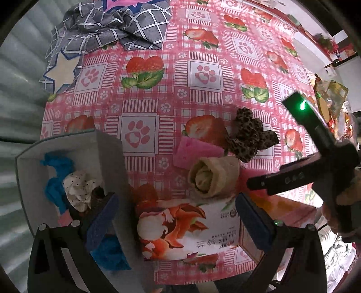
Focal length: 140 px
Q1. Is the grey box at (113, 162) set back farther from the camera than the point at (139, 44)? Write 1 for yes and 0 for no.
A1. 0

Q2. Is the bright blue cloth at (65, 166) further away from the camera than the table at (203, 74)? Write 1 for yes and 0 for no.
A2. 0

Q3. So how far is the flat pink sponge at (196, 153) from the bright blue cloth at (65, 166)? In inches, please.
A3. About 9 in, straight-line.

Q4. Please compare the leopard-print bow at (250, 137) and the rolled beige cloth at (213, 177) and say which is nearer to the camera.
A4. The closer one is the rolled beige cloth.

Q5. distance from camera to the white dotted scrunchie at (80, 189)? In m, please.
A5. About 0.17 m.

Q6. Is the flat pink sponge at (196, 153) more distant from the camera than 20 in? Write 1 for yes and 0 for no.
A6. 0

